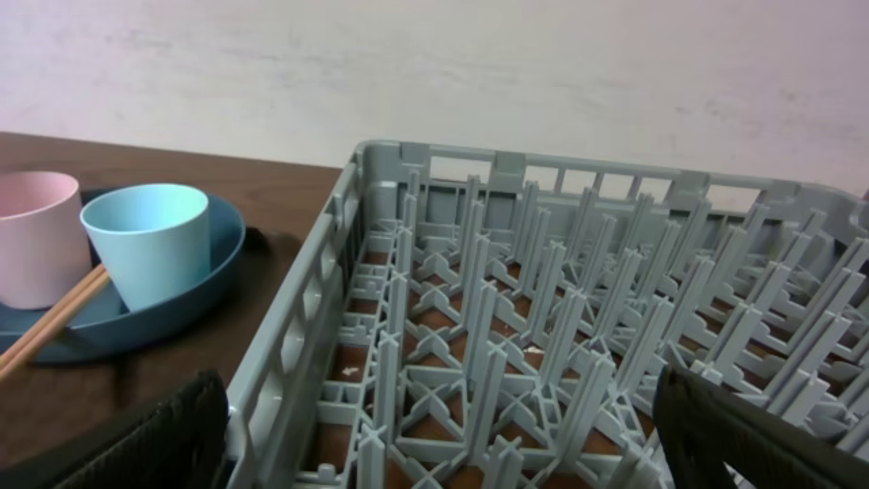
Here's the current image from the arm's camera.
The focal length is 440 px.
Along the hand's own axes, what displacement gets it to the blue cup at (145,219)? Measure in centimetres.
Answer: left by 22, down by 5, forward by 23
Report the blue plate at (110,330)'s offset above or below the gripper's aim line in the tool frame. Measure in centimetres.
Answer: down by 9
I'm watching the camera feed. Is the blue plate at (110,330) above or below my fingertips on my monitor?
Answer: Above
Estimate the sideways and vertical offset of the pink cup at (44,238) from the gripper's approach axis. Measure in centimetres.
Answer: left by 26, down by 5
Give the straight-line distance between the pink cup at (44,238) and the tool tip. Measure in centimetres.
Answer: 33
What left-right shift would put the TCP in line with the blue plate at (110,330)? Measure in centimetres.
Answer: left by 20
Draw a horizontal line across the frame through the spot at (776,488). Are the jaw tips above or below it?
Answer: Above
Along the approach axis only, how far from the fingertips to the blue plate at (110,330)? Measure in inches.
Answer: 6
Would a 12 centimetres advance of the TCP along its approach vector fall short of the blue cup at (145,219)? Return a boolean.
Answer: True
